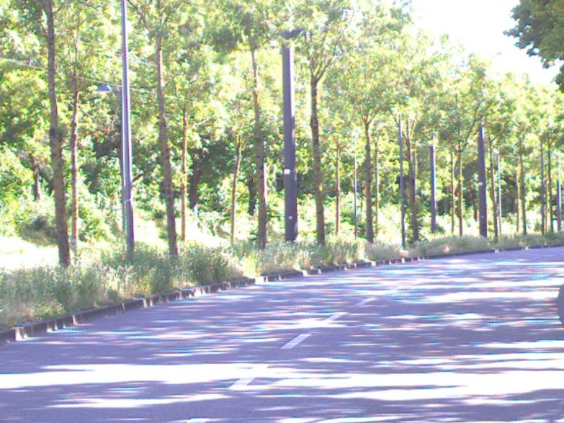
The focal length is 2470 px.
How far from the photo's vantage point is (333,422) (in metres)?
17.6

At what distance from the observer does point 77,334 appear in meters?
29.5

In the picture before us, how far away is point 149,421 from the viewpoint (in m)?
17.7

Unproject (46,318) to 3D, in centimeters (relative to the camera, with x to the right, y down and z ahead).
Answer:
(-286, 129, 3011)

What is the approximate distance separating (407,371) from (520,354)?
2.88 metres

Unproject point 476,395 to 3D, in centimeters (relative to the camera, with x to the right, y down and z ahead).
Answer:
(158, 148, 1999)

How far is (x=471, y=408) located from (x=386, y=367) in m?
4.80

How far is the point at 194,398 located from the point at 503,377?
340 centimetres

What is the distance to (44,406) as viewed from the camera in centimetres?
1901

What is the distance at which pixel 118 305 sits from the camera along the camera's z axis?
115 ft

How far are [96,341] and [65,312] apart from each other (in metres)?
3.57

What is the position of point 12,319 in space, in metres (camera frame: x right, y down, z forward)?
(-3.13, 1.25, 28.85)

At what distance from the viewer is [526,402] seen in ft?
62.7

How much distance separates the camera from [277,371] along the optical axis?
22.7 meters

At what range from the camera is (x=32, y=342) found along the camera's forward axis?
91.2 ft

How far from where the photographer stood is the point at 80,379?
70.9 ft
